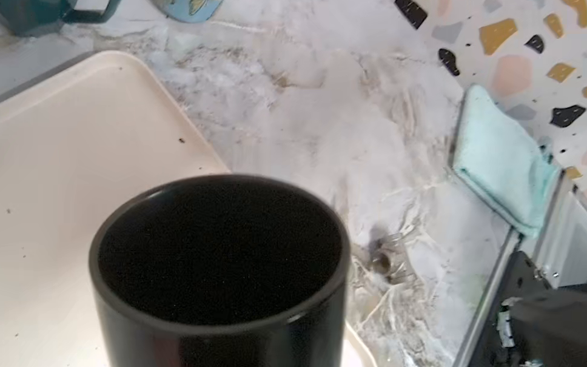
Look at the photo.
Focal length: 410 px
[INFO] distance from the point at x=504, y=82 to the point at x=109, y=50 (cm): 60.3
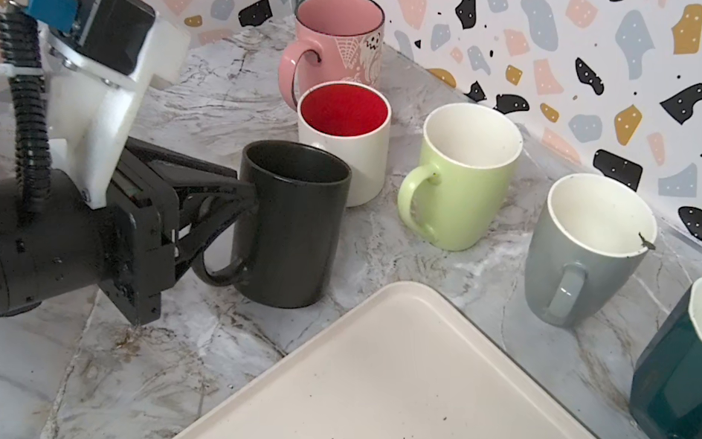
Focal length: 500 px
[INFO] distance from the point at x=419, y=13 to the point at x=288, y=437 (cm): 54.0
